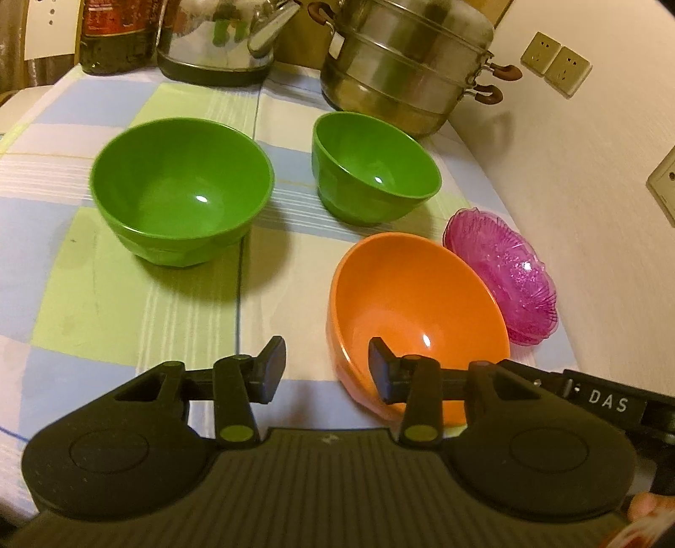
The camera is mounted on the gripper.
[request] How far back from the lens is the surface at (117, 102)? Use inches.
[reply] Roughly 13.6 in
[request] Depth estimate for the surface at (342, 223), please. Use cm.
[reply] Roughly 34.9 cm
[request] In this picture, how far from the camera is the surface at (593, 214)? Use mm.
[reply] Roughly 360 mm
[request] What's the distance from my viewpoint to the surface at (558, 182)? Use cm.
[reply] Roughly 42.6 cm
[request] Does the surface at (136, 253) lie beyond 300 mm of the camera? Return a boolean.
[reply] False
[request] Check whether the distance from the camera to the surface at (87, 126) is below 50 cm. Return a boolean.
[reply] True
